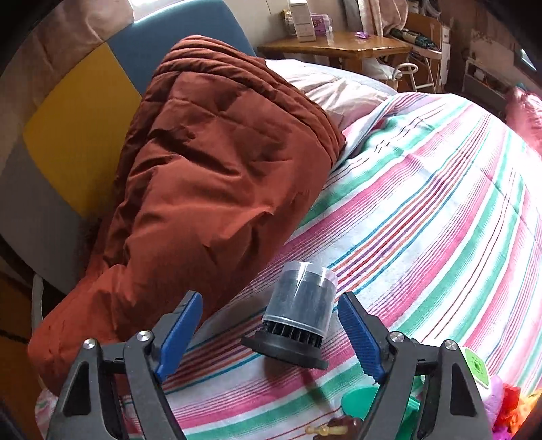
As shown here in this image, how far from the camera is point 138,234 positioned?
0.138 meters

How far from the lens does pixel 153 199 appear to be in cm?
14.7

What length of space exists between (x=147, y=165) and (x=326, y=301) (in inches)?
8.19

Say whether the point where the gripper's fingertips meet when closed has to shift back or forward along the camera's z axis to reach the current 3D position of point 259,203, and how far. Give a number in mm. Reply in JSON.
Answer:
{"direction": "forward", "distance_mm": 21}

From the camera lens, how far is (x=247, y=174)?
0.164 m

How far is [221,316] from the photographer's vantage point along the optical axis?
16.4cm

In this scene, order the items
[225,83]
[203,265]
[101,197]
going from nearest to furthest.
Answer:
1. [203,265]
2. [225,83]
3. [101,197]

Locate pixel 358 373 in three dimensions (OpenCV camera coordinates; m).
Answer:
(0.066, 0.102, 0.119)

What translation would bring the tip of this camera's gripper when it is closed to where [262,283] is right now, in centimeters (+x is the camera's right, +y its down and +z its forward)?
(-0.5, 0.4, 4.0)

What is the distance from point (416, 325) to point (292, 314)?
0.353 ft

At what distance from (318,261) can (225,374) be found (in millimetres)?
123

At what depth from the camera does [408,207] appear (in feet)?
0.550

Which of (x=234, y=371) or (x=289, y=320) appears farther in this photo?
(x=234, y=371)

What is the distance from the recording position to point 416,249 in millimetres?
149

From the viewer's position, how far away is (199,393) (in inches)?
5.27

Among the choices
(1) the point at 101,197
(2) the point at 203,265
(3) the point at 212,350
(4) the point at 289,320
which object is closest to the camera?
(4) the point at 289,320

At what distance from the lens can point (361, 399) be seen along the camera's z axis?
0.106m

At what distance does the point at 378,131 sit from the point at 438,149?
8.9cm

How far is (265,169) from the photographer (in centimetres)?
16.6

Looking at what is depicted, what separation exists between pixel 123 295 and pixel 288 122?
201 millimetres

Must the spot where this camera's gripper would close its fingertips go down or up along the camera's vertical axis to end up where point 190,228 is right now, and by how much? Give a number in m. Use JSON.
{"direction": "up", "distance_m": 0.040}

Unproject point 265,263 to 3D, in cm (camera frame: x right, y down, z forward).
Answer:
(-0.3, 2.2, 17.0)

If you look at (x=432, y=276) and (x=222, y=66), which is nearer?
(x=432, y=276)

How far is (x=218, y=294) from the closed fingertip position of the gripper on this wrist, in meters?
0.042

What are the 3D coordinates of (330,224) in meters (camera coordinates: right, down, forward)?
(0.055, -0.011, 0.182)

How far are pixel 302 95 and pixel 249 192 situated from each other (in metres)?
0.142

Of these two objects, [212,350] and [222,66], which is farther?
[222,66]
